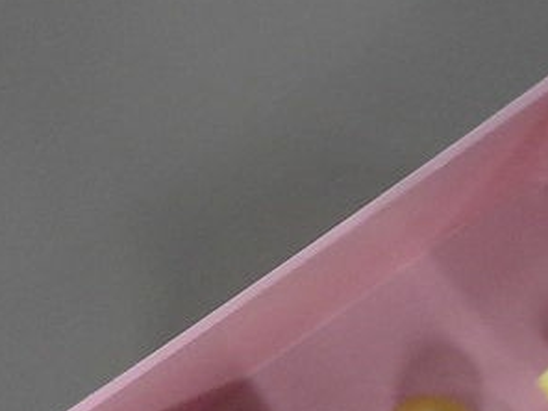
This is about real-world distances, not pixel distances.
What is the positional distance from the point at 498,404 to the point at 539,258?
64 millimetres

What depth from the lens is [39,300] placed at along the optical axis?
387 millimetres

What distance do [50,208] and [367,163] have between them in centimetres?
14.1

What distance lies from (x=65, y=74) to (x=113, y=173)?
5.2cm

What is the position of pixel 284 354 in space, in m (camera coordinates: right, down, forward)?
(0.004, 0.063, 0.361)

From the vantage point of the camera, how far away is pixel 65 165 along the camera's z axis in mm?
399

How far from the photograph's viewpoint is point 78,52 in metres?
0.411

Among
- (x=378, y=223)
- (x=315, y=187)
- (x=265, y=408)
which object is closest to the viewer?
(x=378, y=223)

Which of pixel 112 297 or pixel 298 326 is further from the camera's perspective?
pixel 112 297

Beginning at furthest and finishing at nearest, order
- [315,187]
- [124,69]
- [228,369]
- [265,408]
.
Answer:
1. [124,69]
2. [315,187]
3. [265,408]
4. [228,369]

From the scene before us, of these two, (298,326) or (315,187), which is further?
(315,187)

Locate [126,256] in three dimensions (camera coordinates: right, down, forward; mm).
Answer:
(-64, 23, 385)

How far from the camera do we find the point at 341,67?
15.39 inches

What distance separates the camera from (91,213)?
392mm

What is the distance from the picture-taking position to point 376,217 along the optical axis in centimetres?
27.1

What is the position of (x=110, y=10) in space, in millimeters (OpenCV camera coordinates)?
(-74, -89, 414)

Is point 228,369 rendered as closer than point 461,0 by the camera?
Yes

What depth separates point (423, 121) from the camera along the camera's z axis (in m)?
0.379

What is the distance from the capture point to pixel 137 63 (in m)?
0.406

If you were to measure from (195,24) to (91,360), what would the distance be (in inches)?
6.18

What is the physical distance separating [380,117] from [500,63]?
2.32 inches

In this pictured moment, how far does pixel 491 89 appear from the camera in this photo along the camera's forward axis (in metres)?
0.378
